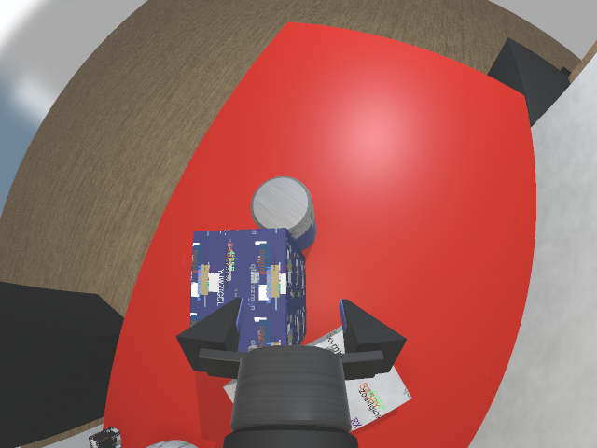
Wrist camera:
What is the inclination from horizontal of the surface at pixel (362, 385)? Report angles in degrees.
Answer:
0
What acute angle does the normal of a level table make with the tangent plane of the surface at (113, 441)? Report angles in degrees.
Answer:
0
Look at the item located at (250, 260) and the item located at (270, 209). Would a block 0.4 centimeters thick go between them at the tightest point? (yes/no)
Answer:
yes
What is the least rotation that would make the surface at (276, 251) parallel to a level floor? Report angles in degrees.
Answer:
0
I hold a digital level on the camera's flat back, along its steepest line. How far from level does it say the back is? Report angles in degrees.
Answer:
16
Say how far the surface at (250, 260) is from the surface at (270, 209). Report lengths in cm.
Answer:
8.2
